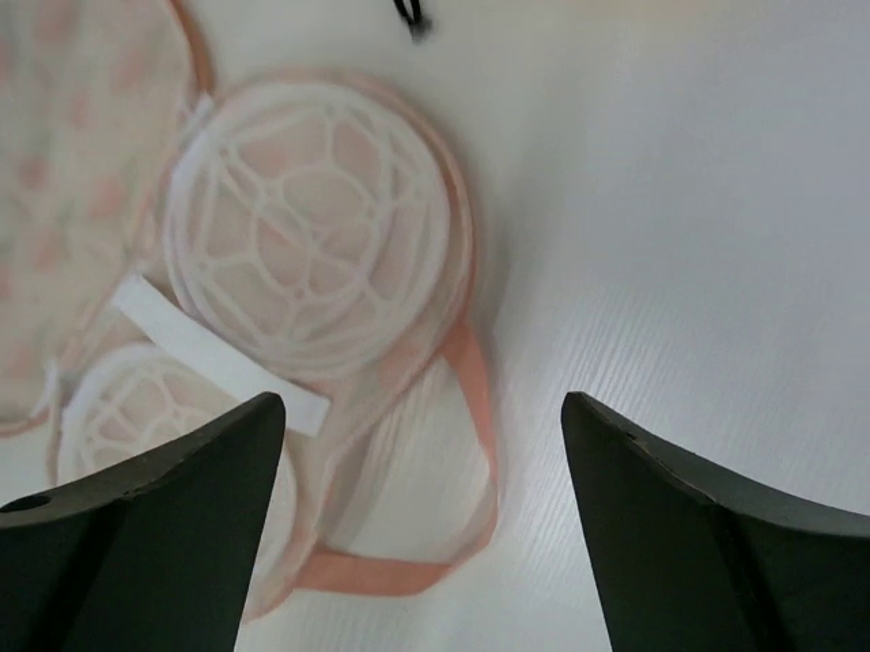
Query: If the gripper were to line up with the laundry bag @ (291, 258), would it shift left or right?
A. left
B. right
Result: A. left
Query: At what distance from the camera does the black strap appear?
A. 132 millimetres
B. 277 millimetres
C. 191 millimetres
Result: B. 277 millimetres
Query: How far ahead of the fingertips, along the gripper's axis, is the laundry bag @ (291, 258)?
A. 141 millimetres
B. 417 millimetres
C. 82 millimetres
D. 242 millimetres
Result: A. 141 millimetres
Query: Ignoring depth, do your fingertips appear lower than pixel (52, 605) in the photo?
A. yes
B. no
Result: B. no
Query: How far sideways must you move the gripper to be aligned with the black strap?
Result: 4 millimetres to the left.
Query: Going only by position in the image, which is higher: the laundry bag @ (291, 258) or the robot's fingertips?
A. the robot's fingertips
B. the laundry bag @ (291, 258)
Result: B. the laundry bag @ (291, 258)
